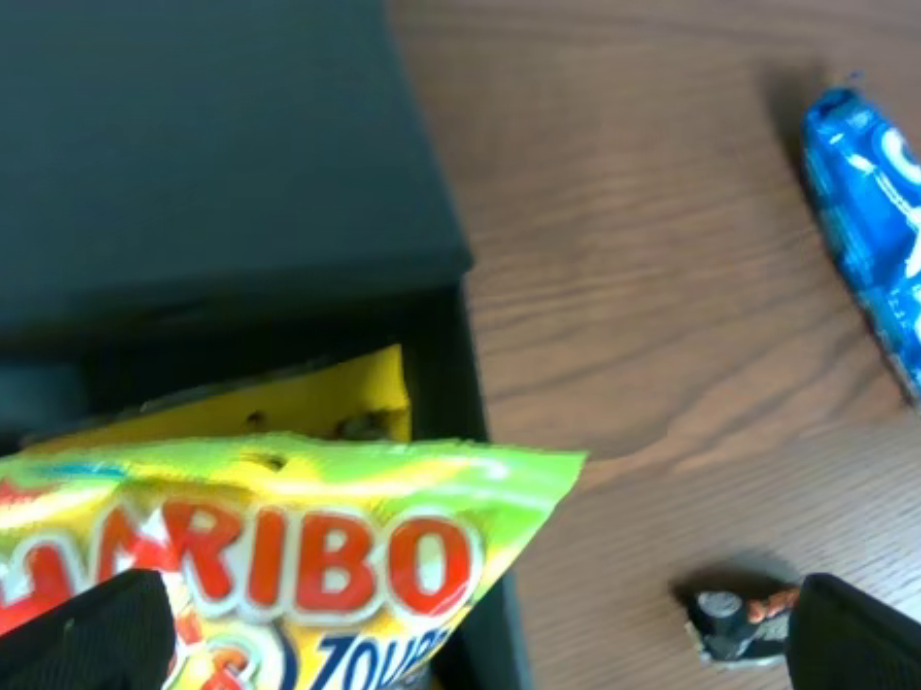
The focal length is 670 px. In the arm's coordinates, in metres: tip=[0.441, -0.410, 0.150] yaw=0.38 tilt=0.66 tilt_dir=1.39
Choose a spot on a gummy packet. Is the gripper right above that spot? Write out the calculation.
Gummy packet: pixel (330, 546)
Where the gripper would land: (375, 547)
Offset right in the image ≈ -0.010 m
Offset up in the image ≈ 0.000 m
Image right, in the arm's axes = (cos(yaw), sin(yaw)) = (cos(0.38), sin(0.38)) = (0.929, 0.371)
Image up, in the arm's axes = (-sin(yaw), cos(yaw)) = (-0.371, 0.929)
Move = offset right · image right + offset up · image up = -0.010 · (0.929, 0.371) + 0.000 · (-0.371, 0.929) = (-0.009, -0.004) m
Goal = tip + move = (0.441, -0.410) + (-0.009, -0.004) = (0.432, -0.414) m
Length of the move = √((-0.009)² + (-0.004)²) = 0.010 m
Lined up (within 0.02 m)? 0.010 < 0.02, so yes
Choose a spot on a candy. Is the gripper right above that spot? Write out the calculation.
Candy: pixel (903, 254)
Where the gripper would land: (375, 547)
Offset right in the image ≈ 0.256 m
Offset up in the image ≈ 0.107 m
Image right, in the arm's axes = (cos(yaw), sin(yaw)) = (cos(0.38), sin(0.38)) = (0.929, 0.371)
Image up, in the arm's axes = (-sin(yaw), cos(yaw)) = (-0.371, 0.929)
Move = offset right · image right + offset up · image up = 0.256 · (0.929, 0.371) + 0.107 · (-0.371, 0.929) = (0.198, 0.194) m
Goal = tip + move = (0.441, -0.410) + (0.198, 0.194) = (0.639, -0.216) m
Length of the move = √(0.198² + 0.194²) = 0.277 m
Lined up (within 0.02 m)? 0.277 ≥ 0.02, so no
